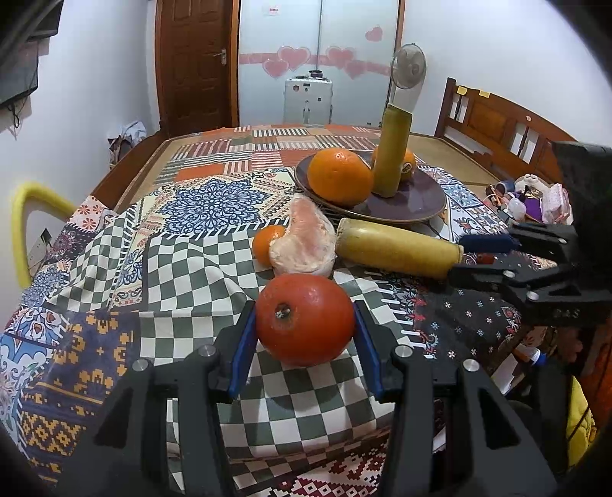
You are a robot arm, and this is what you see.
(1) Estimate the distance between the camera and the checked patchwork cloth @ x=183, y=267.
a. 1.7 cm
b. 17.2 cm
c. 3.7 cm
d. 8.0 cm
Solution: b.
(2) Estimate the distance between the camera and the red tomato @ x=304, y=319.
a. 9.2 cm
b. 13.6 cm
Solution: a.
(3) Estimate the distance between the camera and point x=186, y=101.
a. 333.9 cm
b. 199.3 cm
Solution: b.
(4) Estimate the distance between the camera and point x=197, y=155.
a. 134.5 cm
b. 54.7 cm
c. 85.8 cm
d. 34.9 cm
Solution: c.
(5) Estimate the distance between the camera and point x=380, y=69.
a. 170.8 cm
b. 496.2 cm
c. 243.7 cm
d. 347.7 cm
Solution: a.
